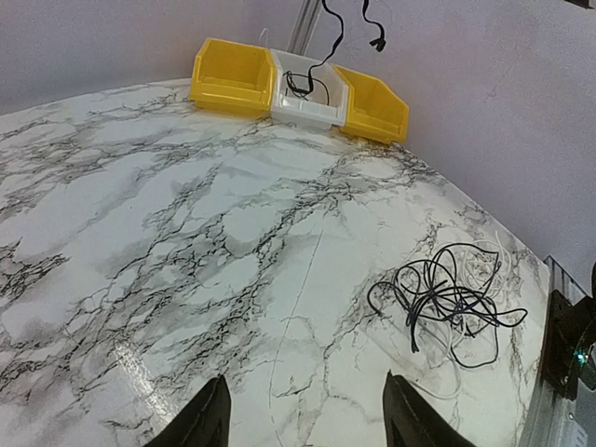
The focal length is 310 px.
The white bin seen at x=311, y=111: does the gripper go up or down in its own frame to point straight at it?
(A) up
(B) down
A
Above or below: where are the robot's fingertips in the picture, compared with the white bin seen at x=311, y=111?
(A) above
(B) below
B
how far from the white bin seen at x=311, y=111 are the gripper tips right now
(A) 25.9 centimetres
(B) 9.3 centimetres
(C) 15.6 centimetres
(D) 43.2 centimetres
D
